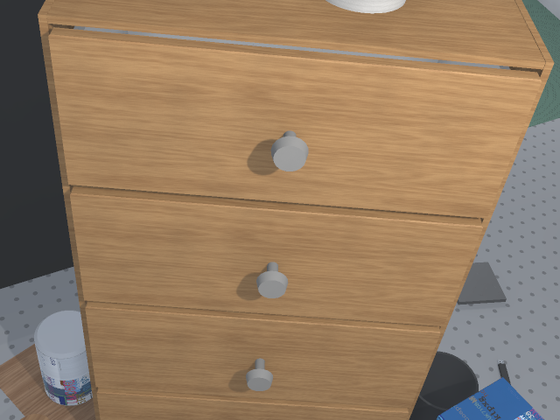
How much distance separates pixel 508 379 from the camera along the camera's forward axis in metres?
1.01

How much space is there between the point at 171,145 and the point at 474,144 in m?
0.23

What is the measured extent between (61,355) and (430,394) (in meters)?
0.48

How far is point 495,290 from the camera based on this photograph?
3.721ft

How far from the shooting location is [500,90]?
20.12 inches

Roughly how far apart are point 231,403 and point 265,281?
0.785 ft

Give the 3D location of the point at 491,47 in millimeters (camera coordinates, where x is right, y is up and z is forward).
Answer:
(153, 118, 517)

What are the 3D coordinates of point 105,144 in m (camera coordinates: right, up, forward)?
(-0.134, 0.050, 0.548)

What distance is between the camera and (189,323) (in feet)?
2.28

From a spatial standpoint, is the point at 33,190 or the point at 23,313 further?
the point at 33,190

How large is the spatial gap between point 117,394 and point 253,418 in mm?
154

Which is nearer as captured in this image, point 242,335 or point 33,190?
point 242,335

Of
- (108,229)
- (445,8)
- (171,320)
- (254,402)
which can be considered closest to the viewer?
(445,8)

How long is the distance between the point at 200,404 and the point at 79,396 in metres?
0.21

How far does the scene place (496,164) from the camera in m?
0.56

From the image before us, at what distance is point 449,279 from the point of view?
0.65 metres

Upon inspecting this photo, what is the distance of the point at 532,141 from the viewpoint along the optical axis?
4.803 feet

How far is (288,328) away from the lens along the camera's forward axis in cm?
69.8

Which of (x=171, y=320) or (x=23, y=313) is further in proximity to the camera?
(x=23, y=313)

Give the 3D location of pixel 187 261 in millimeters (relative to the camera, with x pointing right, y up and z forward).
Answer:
(-82, -46, 635)

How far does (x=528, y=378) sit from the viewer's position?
1023 millimetres

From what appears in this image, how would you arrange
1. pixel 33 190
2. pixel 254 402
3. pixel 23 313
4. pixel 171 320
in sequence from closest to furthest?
pixel 171 320 → pixel 254 402 → pixel 23 313 → pixel 33 190

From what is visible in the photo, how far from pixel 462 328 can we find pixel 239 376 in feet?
1.50
